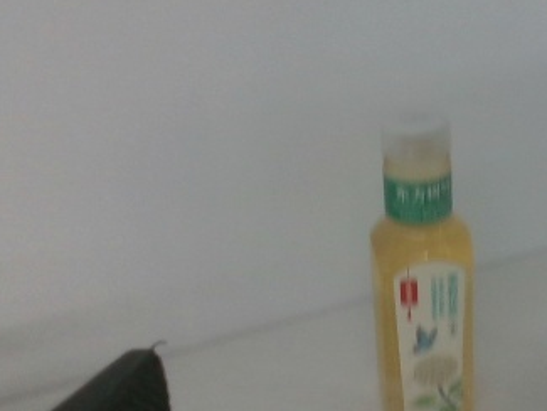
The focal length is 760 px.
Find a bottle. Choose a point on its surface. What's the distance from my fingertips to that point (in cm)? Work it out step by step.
Where the fingertips would meet: pixel (409, 389), depth ~ 11.9 cm
Bottle: pixel (419, 236), depth ~ 43.8 cm
Ahead = object depth - fingertip depth = 43.8 - 11.9 = 31.9 cm
Right of the fingertips ~ 1.6 cm
Down from the fingertips ~ -1.1 cm
Distance = sqrt(ahead**2 + right**2 + down**2) = sqrt(31.9**2 + 1.6**2 + (-1.1)**2) = 32.0 cm
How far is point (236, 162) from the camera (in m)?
0.54
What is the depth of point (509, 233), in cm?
66.7
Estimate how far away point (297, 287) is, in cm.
60.8
